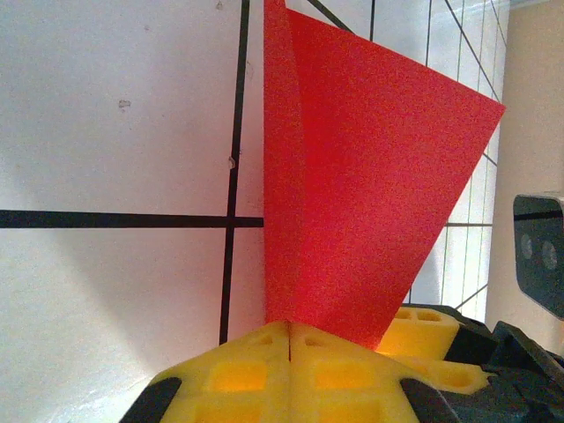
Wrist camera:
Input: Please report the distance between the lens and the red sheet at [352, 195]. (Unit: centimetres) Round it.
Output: 12cm.
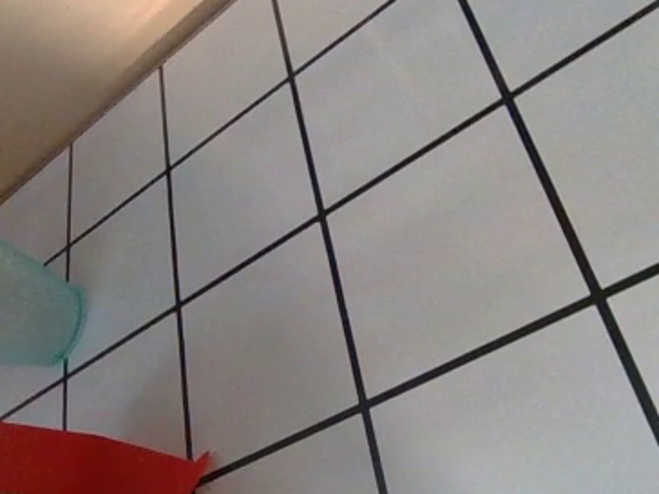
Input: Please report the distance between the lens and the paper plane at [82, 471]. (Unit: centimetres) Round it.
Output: 34cm.
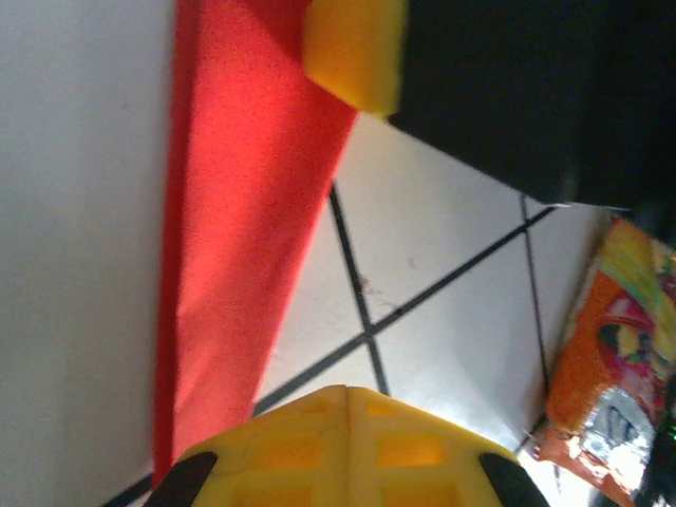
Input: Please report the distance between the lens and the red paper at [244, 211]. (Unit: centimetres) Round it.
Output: 10cm.
